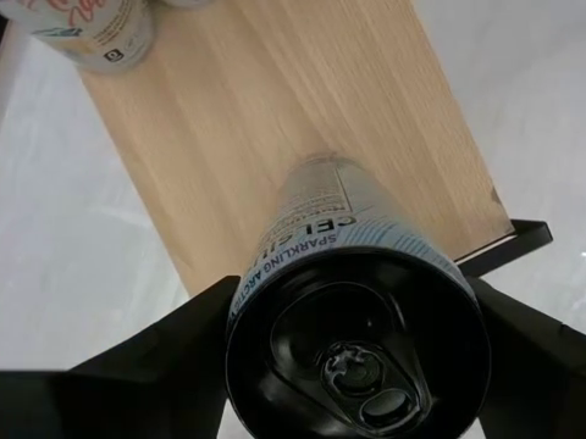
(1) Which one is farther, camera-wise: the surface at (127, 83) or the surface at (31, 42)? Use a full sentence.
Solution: Of the surface at (127, 83) and the surface at (31, 42), the more remote from the camera is the surface at (31, 42).
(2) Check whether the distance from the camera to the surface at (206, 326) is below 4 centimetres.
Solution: No
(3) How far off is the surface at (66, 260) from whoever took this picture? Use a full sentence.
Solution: The distance between the lens and the surface at (66, 260) is 38.4 centimetres.
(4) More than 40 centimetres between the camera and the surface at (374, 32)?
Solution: No
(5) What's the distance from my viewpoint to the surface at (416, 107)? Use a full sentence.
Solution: The distance from the camera to the surface at (416, 107) is 23.6 centimetres.
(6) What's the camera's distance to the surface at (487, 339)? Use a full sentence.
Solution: The surface at (487, 339) has a depth from the camera of 7.8 centimetres.
